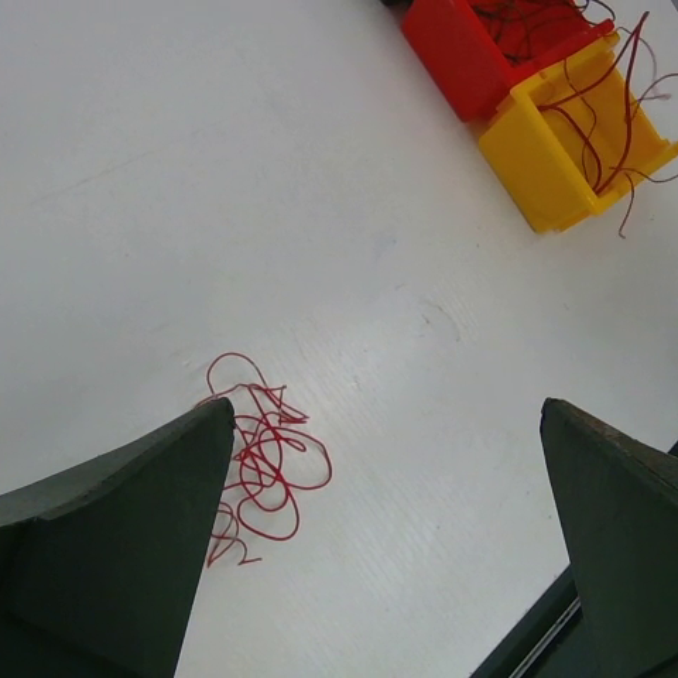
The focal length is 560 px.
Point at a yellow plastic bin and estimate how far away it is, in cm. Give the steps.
Pixel: (534, 149)
Edges: (536, 74), (618, 200)
Size in the image = √((618 − 536)² + (200 − 74)²) = 150 px
Actual size ≈ 11.7 cm
Distance = focal length × actual size ÷ size in the image = 560 × 11.7 ÷ 150 = 43.7 cm
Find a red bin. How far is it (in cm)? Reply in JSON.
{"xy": [478, 48], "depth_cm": 42.3}
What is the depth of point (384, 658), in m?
0.385
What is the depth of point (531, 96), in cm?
44.5
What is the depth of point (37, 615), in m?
0.067
